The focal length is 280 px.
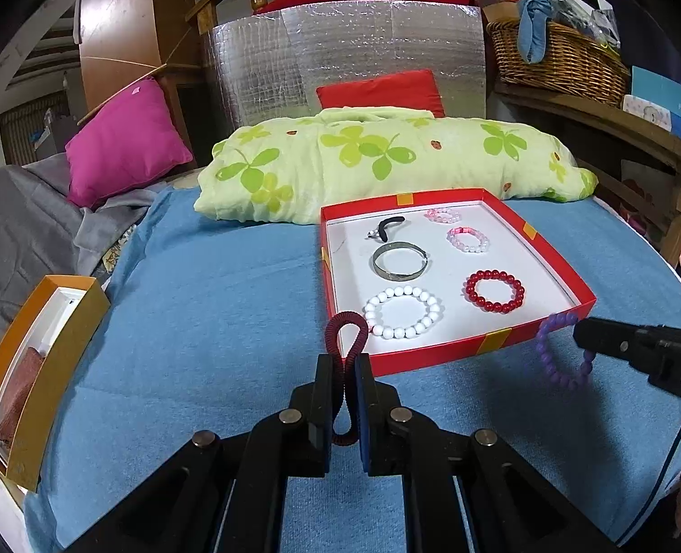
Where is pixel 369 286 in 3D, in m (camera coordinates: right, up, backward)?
(0.030, -0.010, -0.288)

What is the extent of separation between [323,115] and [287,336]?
759mm

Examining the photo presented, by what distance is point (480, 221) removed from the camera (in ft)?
1.188

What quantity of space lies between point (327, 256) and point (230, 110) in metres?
0.896

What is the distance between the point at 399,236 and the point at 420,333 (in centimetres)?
15.9

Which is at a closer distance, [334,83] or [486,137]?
[486,137]

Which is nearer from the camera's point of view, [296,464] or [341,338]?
[296,464]

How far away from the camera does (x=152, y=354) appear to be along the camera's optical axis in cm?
25.3

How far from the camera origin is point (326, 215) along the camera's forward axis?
40.2 centimetres

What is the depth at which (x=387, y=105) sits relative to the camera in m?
0.788

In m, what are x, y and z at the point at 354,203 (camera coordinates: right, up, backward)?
(0.020, 0.107, -0.398)

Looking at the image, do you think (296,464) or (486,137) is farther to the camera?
(486,137)

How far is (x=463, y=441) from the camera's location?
0.222 feet

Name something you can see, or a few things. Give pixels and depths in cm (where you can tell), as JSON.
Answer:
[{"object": "wicker basket", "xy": [561, 62]}, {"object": "blue cloth", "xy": [213, 306], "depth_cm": 30.4}, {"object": "orange box", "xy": [46, 365]}, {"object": "red tray", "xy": [434, 353], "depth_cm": 19.4}, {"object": "magenta cushion", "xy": [123, 139], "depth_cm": 50.3}, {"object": "dark red coiled hair band", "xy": [346, 331]}]

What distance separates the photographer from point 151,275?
39.2cm

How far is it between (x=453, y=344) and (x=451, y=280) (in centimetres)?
10.3

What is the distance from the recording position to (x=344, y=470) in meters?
0.154

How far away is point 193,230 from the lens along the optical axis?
0.474 m
